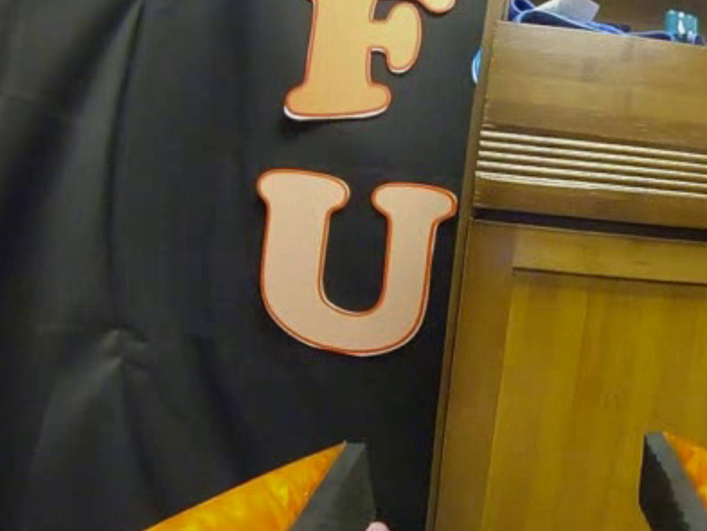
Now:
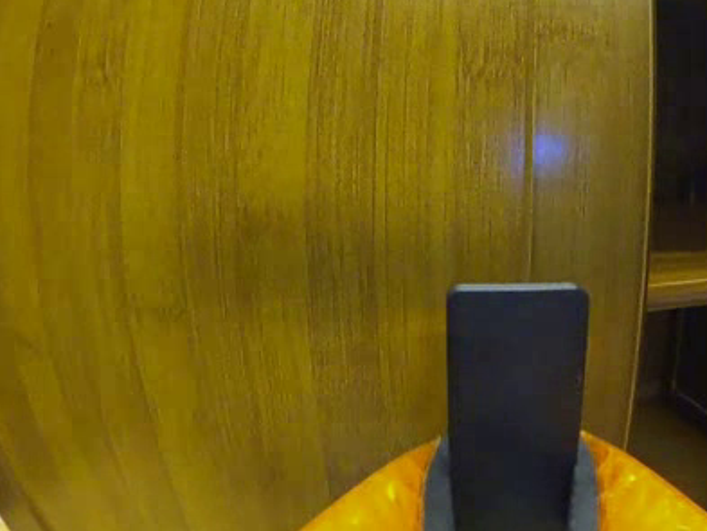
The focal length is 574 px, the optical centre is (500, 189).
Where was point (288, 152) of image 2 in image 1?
hidden
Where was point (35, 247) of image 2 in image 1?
[522, 484]
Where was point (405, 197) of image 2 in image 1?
out of view
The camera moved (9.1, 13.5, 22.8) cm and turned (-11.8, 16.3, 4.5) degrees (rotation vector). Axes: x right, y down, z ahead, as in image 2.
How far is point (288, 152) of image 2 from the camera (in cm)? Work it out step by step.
In image 1: hidden, so can't triangulate
Depth ≈ 15.7 cm
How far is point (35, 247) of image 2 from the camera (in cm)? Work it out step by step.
In image 1: (522, 484)
Lens distortion: too large to triangulate
Depth ≈ 15.4 cm
